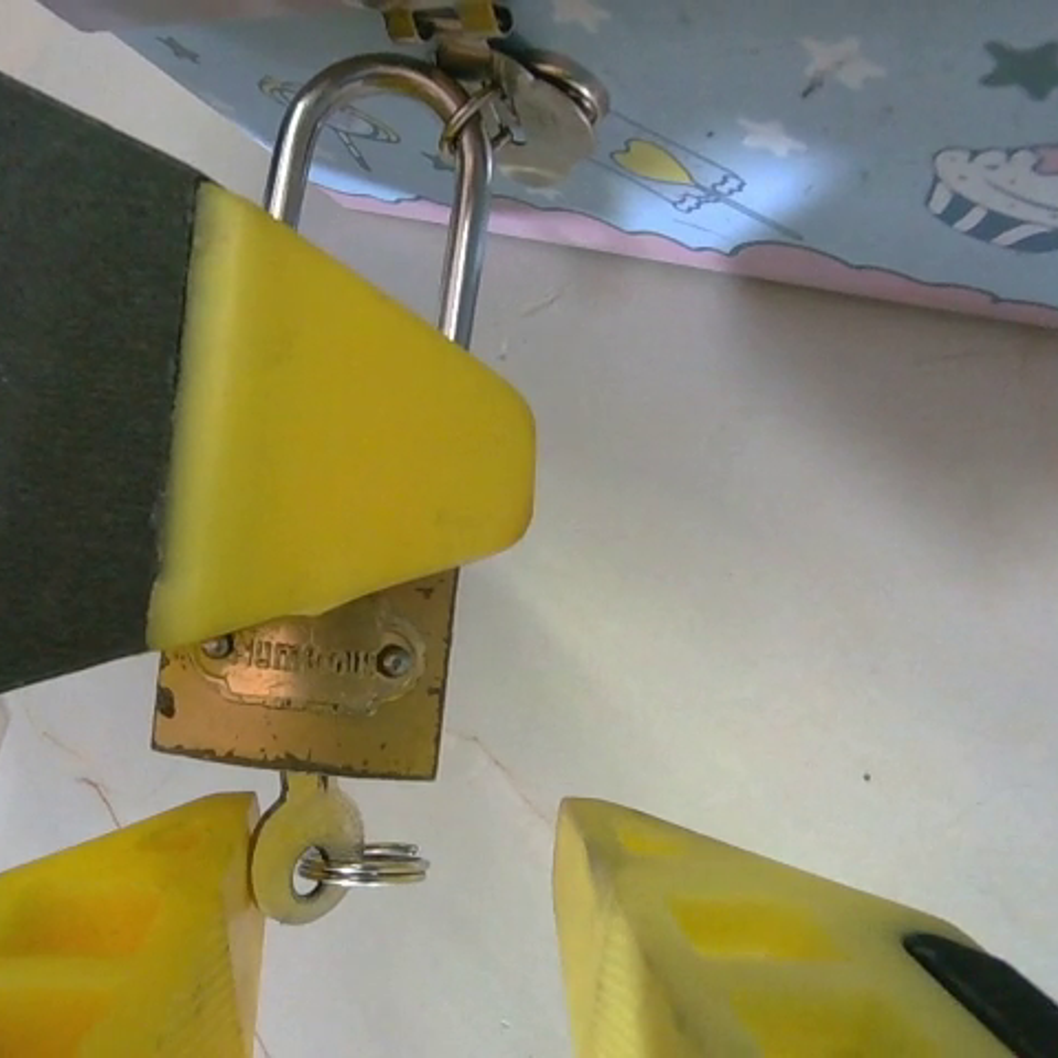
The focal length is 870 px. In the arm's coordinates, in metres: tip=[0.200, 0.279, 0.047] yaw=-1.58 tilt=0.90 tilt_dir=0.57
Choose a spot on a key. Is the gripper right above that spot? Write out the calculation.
Key: at (305, 847)
Going straight down, the gripper lands at: (420, 839)
Gap right in the picture ≈ -0.006 m
Gap up in the picture ≈ 0.000 m
Picture right, in the arm's axes = (cos(yaw), sin(yaw)) = (cos(-1.58), sin(-1.58)) = (-0.009, -1.000)
Picture up, in the arm's axes = (-sin(yaw), cos(yaw)) = (1.000, -0.009)
Move = gap right × picture right + gap up × picture up = -0.006 × (-0.009, -1.000) + 0.000 × (1.000, -0.009) = (0.000, 0.006) m
Goal = tip + move = (0.200, 0.279) + (0.000, 0.006) = (0.200, 0.285) m
Length of the move = √(0.000² + 0.006²) = 0.006 m
Lined up (within 0.02 m)? 0.006 < 0.02, so yes
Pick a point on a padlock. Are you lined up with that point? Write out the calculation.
Padlock: at (298, 682)
Going straight down, the gripper lands at: (420, 839)
Gap right in the picture ≈ -0.002 m
Gap up in the picture ≈ 0.016 m
Picture right, in the arm's axes = (cos(yaw), sin(yaw)) = (cos(-1.58), sin(-1.58)) = (-0.009, -1.000)
Picture up, in the arm's axes = (-sin(yaw), cos(yaw)) = (1.000, -0.009)
Move = gap right × picture right + gap up × picture up = -0.002 × (-0.009, -1.000) + 0.016 × (1.000, -0.009) = (0.016, 0.002) m
Goal = tip + move = (0.200, 0.279) + (0.016, 0.002) = (0.216, 0.281) m
Length of the move = √(0.016² + 0.002²) = 0.016 m
Lined up (within 0.02 m)? 0.016 < 0.02, so yes
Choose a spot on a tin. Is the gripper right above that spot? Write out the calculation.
Tin: at (810, 155)
Going straight down, the gripper lands at: (420, 839)
Gap right in the picture ≈ 0.047 m
Gap up in the picture ≈ 0.066 m
Picture right, in the arm's axes = (cos(yaw), sin(yaw)) = (cos(-1.58), sin(-1.58)) = (-0.009, -1.000)
Picture up, in the arm's axes = (-sin(yaw), cos(yaw)) = (1.000, -0.009)
Move = gap right × picture right + gap up × picture up = 0.047 × (-0.009, -1.000) + 0.066 × (1.000, -0.009) = (0.066, -0.048) m
Goal = tip + move = (0.200, 0.279) + (0.066, -0.048) = (0.266, 0.231) m
Length of the move = √(0.066² + (-0.048)²) = 0.082 m
Lined up (within 0.02 m)? 0.082 ≥ 0.02, so no
